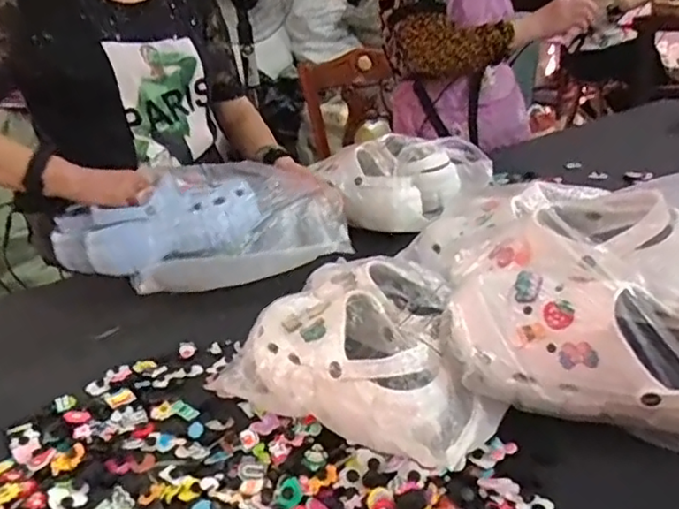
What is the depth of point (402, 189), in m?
1.07
